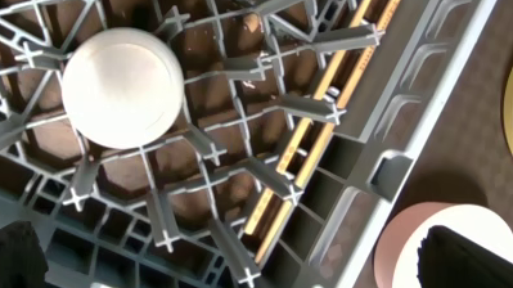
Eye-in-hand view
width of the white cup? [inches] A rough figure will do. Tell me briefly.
My estimate is 2 inches.
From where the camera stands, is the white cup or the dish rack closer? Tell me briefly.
The white cup.
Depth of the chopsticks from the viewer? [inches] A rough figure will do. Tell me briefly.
13 inches, roughly.
